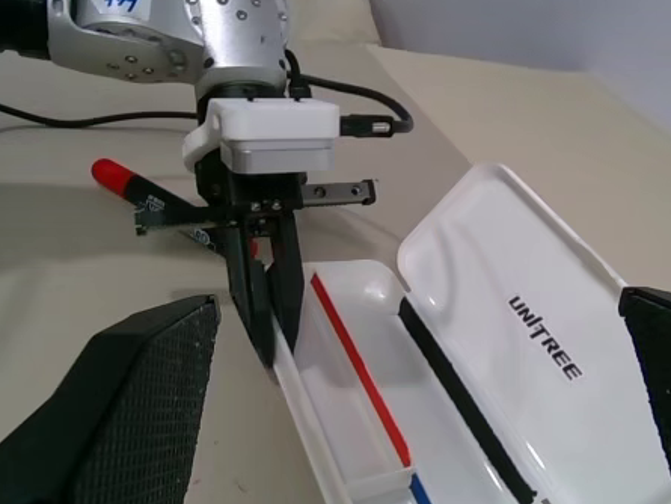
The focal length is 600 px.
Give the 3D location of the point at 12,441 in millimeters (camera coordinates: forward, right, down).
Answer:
(63, -33, 20)

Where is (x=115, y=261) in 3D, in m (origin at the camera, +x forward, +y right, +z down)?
(0.317, -0.114, 0.005)

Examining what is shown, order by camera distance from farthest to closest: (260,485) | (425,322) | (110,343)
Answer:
(425,322) > (260,485) > (110,343)

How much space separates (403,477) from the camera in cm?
25.6

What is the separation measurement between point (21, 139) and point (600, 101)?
68.3 cm

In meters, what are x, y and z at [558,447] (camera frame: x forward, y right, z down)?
(0.252, 0.098, 0.086)

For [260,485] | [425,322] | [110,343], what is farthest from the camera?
[425,322]

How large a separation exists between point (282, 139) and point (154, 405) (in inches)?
7.63

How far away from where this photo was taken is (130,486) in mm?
68

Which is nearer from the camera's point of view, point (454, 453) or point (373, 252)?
point (454, 453)

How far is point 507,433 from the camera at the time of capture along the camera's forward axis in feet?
0.893

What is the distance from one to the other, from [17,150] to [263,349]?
0.723 ft

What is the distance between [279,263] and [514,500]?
6.04 inches

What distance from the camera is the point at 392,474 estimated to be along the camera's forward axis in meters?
0.254

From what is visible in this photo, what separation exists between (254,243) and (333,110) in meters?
0.075

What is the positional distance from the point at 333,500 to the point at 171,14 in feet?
0.733

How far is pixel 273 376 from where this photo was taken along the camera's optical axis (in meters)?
0.275

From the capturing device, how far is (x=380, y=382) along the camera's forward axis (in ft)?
0.992

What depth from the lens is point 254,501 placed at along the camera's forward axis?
227mm

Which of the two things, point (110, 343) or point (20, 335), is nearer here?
point (110, 343)

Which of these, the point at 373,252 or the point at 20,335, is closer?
the point at 20,335

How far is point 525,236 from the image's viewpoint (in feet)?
0.968

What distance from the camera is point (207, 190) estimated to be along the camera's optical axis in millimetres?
309
